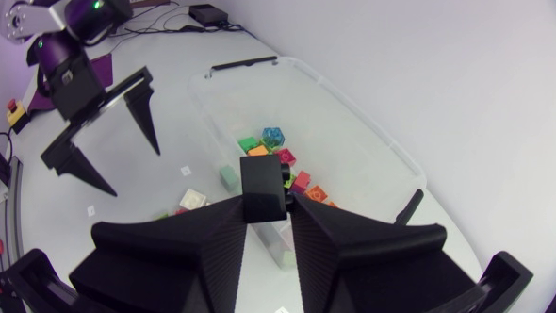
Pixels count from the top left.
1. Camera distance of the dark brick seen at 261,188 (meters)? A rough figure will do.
0.11 m
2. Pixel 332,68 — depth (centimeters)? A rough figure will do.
58 cm
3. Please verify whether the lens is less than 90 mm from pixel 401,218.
no
